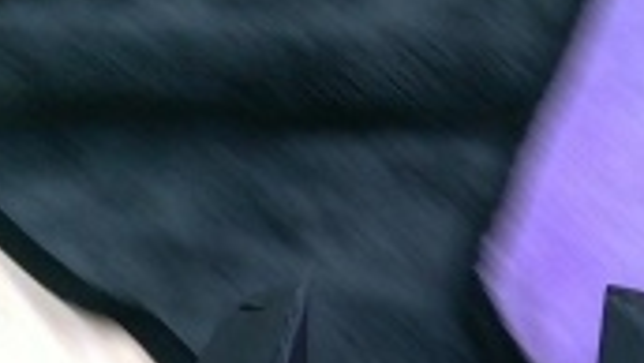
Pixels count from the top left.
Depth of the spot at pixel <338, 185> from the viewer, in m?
The spot at pixel <338, 185> sits about 0.223m away.
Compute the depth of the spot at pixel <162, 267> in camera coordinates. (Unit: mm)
It's about 209mm away.
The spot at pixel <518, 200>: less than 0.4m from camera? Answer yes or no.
yes
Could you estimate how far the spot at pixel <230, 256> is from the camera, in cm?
Maybe 20.9cm.
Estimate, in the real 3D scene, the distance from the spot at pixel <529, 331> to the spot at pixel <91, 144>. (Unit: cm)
Approximately 13.8cm.
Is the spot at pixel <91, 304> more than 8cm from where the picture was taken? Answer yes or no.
yes
